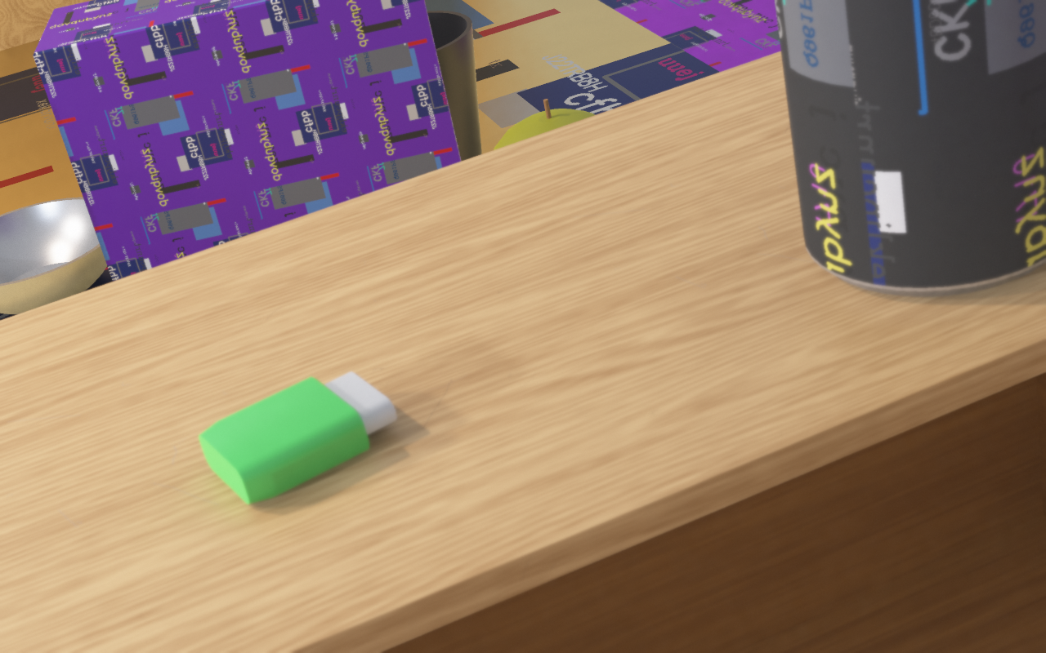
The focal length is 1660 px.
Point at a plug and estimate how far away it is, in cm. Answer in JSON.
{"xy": [295, 435], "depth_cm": 41.5}
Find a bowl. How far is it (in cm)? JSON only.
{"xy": [44, 250], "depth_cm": 100.7}
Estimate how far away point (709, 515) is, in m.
0.546
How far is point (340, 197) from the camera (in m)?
0.736
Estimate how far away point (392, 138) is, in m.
0.725
